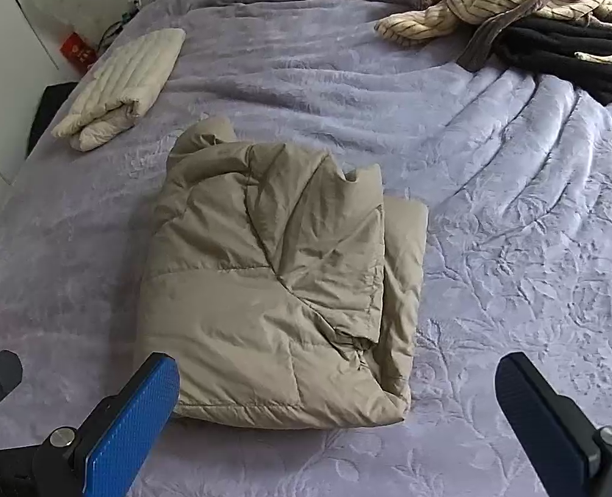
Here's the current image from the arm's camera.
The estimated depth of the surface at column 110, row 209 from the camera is 24.4 in.
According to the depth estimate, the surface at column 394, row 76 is 25.2 in from the camera.
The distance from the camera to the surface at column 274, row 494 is 12.0 in.
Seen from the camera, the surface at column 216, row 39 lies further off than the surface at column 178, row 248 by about 21.8 in.
